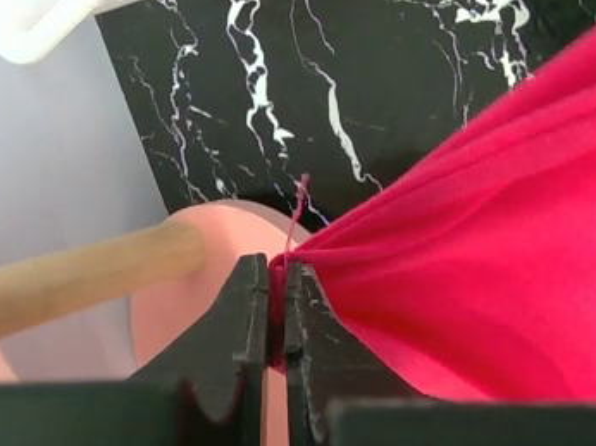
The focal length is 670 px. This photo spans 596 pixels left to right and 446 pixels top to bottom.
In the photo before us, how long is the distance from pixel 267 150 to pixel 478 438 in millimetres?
335

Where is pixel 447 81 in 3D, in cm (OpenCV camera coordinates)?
(6.5, -6.2, 29.0)

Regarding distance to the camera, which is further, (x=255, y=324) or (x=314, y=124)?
(x=314, y=124)

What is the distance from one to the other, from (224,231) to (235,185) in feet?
0.132

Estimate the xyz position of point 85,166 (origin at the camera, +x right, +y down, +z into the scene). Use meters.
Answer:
(-0.139, -0.037, 0.435)

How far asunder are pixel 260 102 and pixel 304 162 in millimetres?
41

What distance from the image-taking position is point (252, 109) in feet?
1.190

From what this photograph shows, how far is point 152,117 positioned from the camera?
415 mm

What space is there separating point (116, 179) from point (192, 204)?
7.0 cm

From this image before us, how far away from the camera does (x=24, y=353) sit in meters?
0.381

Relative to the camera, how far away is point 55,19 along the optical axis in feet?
0.929

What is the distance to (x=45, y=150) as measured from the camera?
16.58 inches

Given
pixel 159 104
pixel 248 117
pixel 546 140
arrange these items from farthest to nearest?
1. pixel 159 104
2. pixel 248 117
3. pixel 546 140

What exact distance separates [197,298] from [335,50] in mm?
157

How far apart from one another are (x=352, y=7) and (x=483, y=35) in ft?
0.218

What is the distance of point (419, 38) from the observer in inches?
11.57

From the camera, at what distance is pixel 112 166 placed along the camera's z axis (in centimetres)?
44.7

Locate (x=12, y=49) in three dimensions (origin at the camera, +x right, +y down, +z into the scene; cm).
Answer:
(-13.3, -8.1, 30.7)

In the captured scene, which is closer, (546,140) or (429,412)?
(429,412)

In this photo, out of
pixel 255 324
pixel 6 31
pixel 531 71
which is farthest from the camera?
pixel 6 31

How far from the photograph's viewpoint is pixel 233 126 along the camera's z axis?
0.375 meters

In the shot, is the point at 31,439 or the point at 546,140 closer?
the point at 31,439

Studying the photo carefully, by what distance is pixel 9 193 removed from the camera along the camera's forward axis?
1.311 feet
